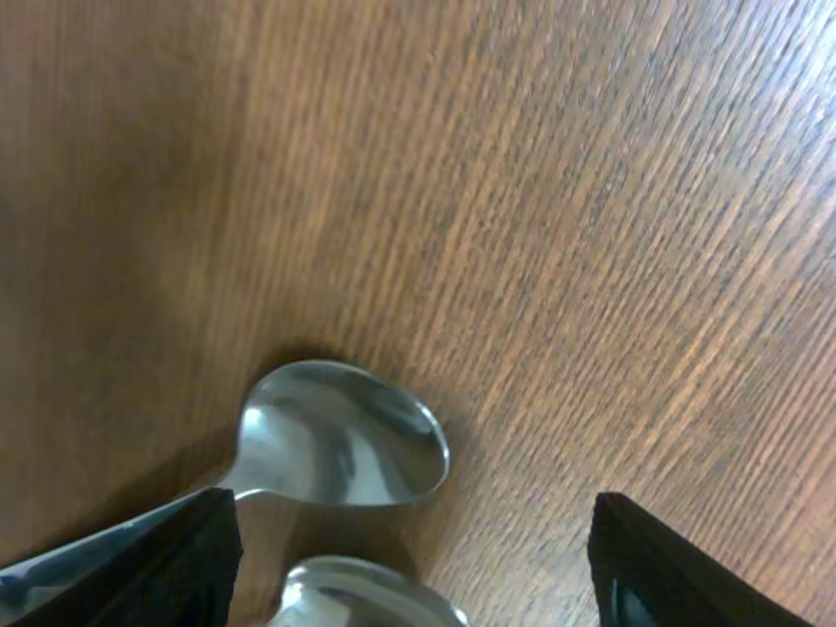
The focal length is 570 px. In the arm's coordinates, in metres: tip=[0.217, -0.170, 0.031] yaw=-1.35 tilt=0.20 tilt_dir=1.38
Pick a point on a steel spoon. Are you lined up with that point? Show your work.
Steel spoon: at (340, 436)
Going straight down, the gripper lands at: (440, 399)
Gap right in the picture ≈ -0.024 m
Gap up in the picture ≈ -0.012 m
Picture right, in the arm's axes = (cos(yaw), sin(yaw)) = (cos(-1.35), sin(-1.35)) = (0.219, -0.976)
Picture up, in the arm's axes = (-sin(yaw), cos(yaw)) = (0.976, 0.219)
Move = gap right × picture right + gap up × picture up = -0.024 × (0.219, -0.976) + (-0.012) × (0.976, 0.219) = (-0.017, 0.021) m
Target = tip + move = (0.217, -0.170) + (-0.017, 0.021) = (0.200, -0.149) m
Length of the move = √((-0.017)² + 0.021²) = 0.027 m
Lined up (within 0.02 m)? 0.027 ≥ 0.02, so no
